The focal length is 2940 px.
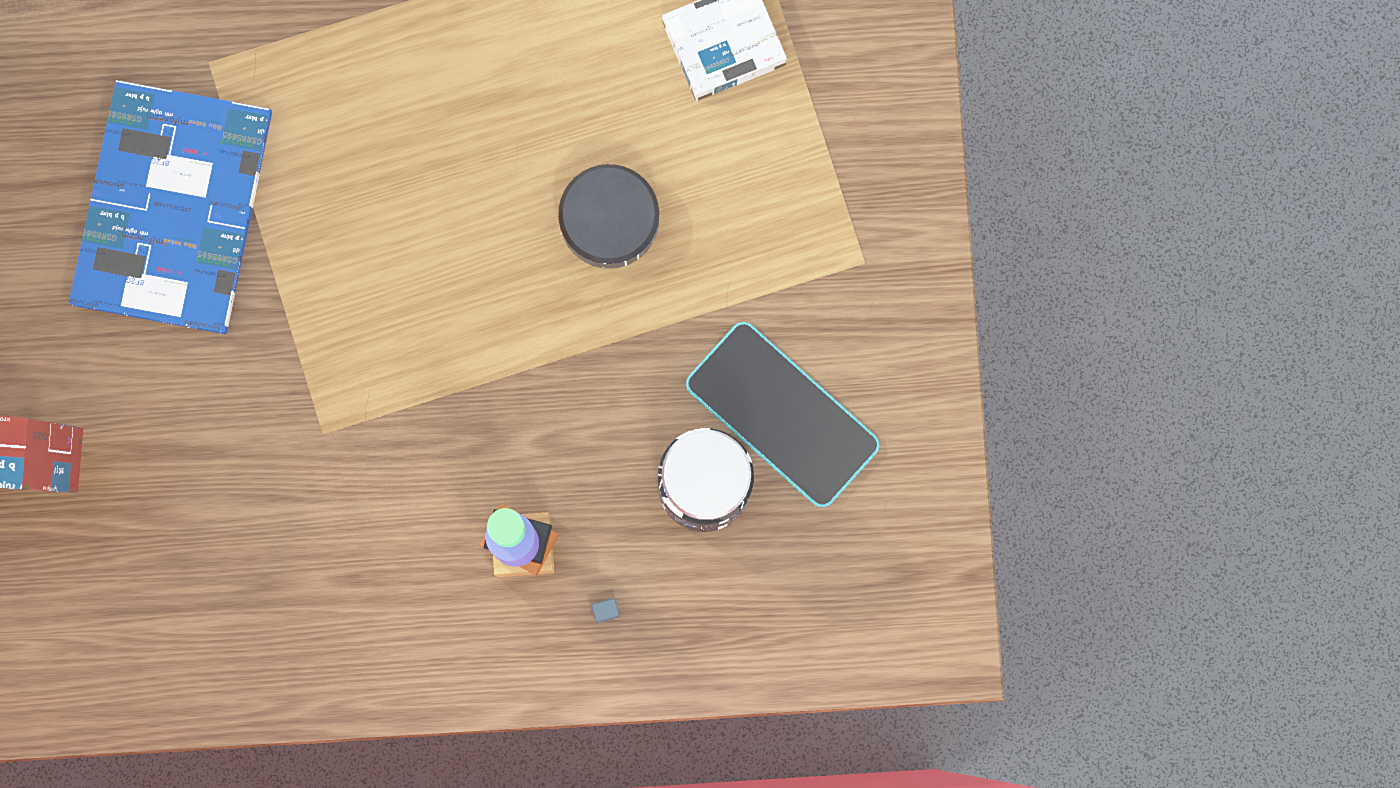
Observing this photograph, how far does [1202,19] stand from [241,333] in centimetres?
135.0

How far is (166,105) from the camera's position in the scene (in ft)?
8.203

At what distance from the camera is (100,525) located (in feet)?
8.121

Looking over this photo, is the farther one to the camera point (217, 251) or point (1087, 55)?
point (1087, 55)

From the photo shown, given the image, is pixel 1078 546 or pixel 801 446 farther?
pixel 1078 546

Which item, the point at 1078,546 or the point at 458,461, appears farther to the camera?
the point at 1078,546

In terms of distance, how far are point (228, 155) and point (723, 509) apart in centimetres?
53.0

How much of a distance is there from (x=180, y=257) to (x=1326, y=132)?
145.1cm

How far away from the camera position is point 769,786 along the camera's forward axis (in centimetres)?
294.0

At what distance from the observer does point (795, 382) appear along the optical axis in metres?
2.487

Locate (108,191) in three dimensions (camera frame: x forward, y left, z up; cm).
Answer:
(249.2, 50.1, 17.1)

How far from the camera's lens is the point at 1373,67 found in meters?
3.359

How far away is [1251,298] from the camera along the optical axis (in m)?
3.328

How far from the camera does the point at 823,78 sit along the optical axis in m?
2.525

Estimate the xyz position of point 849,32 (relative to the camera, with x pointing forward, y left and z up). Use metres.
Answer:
(2.530, -0.128, 0.311)

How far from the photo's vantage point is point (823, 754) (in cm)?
326.6

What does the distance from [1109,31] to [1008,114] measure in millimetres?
151

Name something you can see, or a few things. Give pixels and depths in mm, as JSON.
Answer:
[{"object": "book", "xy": [170, 207], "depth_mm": 2491}, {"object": "cylinder", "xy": [506, 527], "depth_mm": 2252}]
